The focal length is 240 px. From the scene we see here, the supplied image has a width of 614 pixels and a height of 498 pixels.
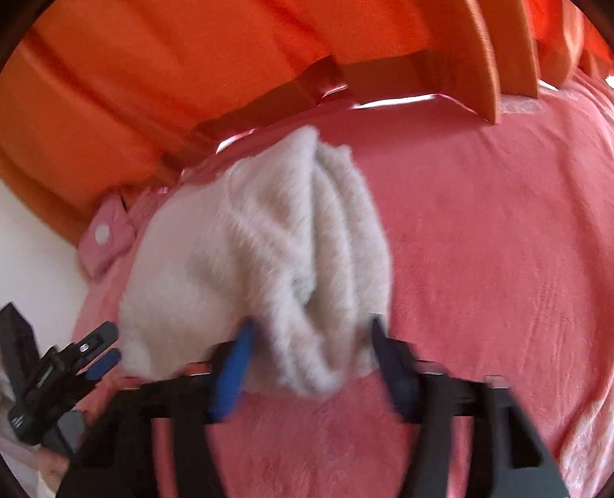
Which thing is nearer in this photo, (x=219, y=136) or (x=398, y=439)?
(x=398, y=439)

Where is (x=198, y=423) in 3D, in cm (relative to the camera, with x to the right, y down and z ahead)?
(-3.0, 4.7, 4.9)

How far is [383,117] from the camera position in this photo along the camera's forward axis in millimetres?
276

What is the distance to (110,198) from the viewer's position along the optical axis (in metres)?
0.414

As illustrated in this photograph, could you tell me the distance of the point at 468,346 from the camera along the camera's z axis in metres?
0.113

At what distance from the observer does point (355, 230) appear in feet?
0.442

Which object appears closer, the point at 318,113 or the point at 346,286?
the point at 346,286

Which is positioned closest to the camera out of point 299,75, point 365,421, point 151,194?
point 365,421

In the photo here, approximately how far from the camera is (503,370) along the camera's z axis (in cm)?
9.4

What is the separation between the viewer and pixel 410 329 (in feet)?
0.445

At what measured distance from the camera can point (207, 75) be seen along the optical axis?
29.4 centimetres

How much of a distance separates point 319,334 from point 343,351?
0.049 ft

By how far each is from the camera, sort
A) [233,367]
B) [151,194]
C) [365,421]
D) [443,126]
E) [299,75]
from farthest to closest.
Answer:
1. [151,194]
2. [299,75]
3. [443,126]
4. [365,421]
5. [233,367]

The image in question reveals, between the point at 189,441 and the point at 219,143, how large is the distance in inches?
20.03

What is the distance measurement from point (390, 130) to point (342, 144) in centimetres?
6.1

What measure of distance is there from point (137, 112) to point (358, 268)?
1.513 feet

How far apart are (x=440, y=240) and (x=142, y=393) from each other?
19.3cm

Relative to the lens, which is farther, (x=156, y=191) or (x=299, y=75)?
(x=156, y=191)

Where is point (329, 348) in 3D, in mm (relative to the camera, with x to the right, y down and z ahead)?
(11, 49, 113)

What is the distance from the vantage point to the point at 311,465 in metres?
0.110

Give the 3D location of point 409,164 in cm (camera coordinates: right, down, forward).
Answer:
(9.8, -8.2, 21.0)

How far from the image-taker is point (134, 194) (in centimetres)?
45.2

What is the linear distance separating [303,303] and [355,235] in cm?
4.7
